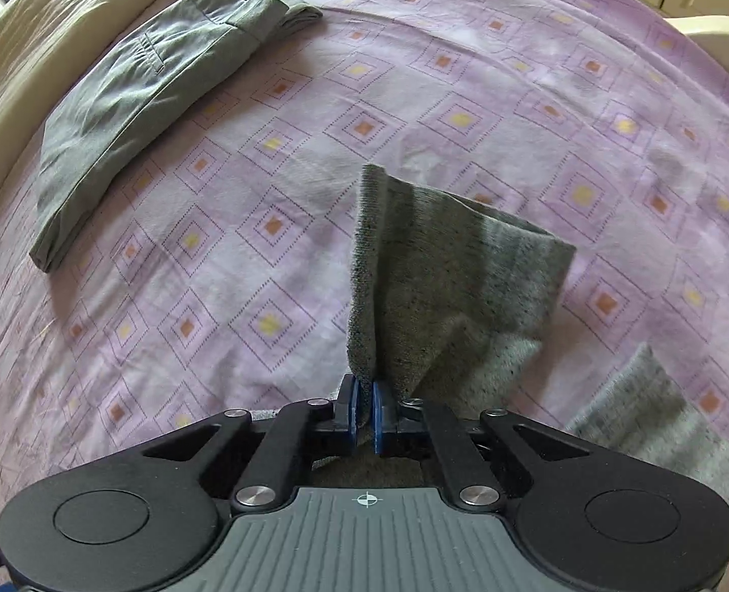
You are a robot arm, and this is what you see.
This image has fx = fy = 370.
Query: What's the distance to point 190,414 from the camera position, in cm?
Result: From the lens, point 190,414 is about 19.8 cm away.
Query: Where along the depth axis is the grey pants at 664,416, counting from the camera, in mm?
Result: The grey pants at 664,416 is at a depth of 135 mm.
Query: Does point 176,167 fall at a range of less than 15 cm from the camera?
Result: no
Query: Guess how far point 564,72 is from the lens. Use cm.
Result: Seen from the camera, point 564,72 lies at a depth of 20.8 cm.
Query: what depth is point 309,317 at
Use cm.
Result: From where the picture was taken, point 309,317 is about 19.7 cm away.
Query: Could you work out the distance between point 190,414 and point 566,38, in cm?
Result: Between point 190,414 and point 566,38, the distance is 37.4 cm.
